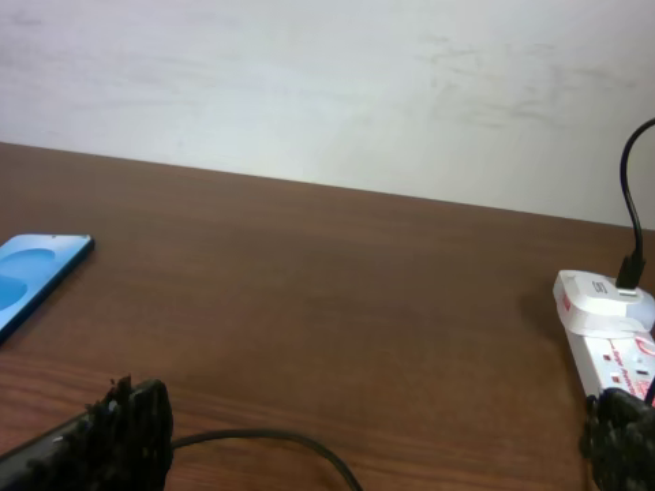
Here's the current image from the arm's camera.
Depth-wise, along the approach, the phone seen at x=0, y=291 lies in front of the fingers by 23.3 cm.
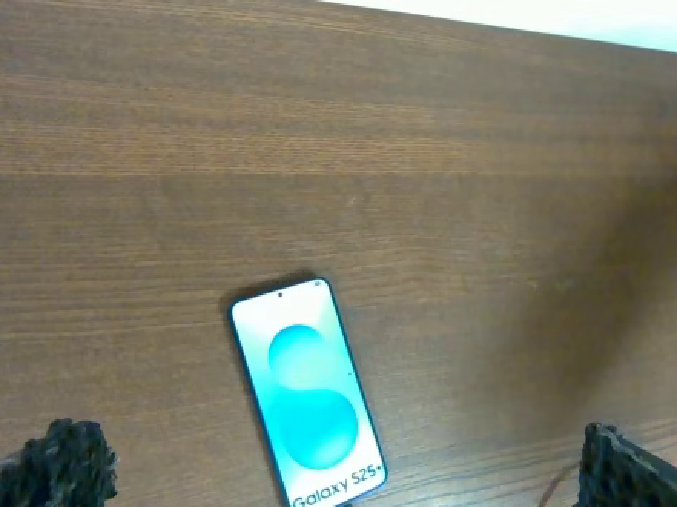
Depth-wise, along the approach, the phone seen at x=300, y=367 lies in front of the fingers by 21.6 cm.
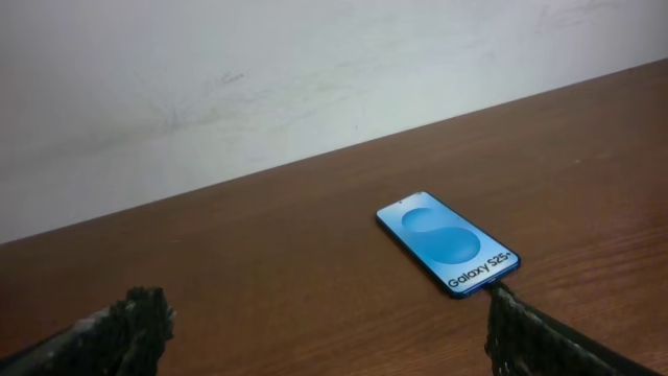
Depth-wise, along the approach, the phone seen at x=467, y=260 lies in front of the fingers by 18.8 cm.
